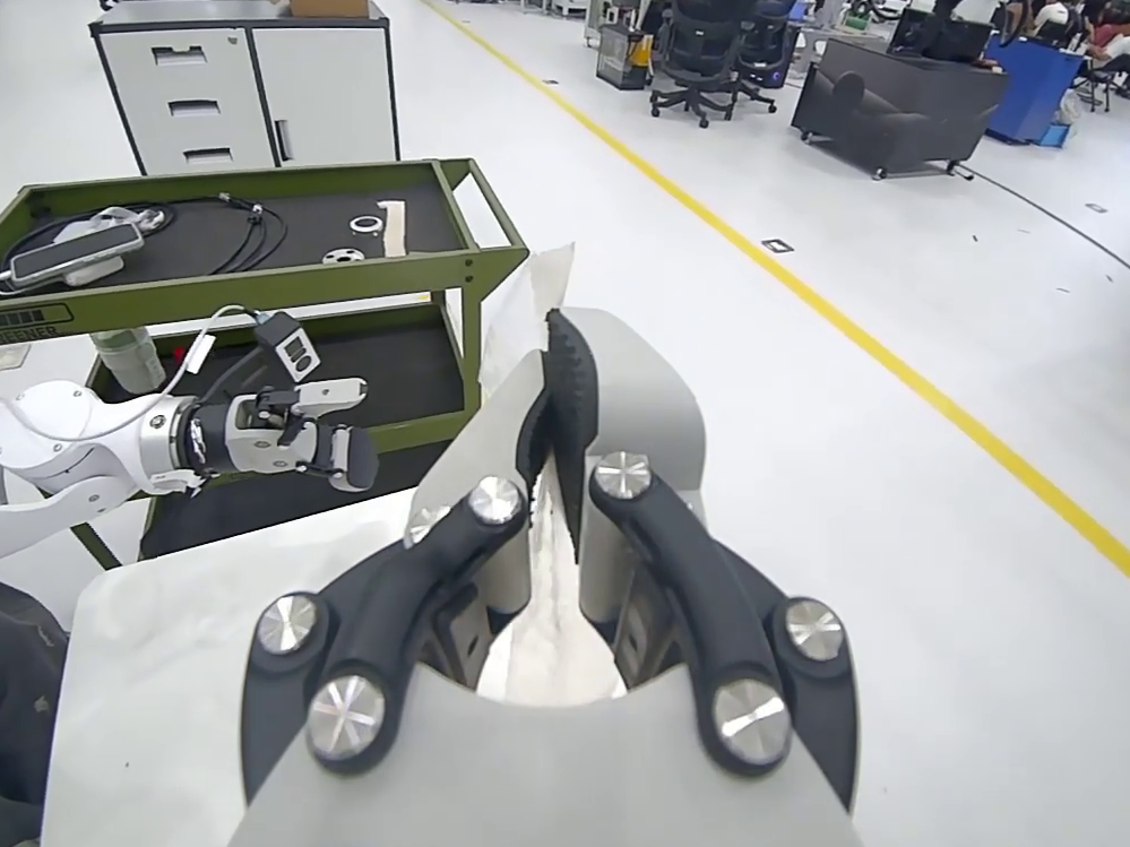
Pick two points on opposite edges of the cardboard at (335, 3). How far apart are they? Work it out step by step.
Real span ≈ 19.0 cm
Endpoints: (290, 0), (368, 6)
Span in pixels = sqrt((368 - 290)^2 + (6 - 0)^2) = 78 px
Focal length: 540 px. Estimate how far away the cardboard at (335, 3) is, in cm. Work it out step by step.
Depth = focal length * real span / span in pixels = 540 * 19.0 / 78 = 131.5 cm
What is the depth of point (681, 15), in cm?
343.2
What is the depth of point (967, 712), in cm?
98.3
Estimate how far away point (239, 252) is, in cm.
77.3
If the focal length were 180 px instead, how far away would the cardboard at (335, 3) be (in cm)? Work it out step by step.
Depth = focal length * real span / span in pixels = 180 * 19.0 / 78 = 43.8 cm
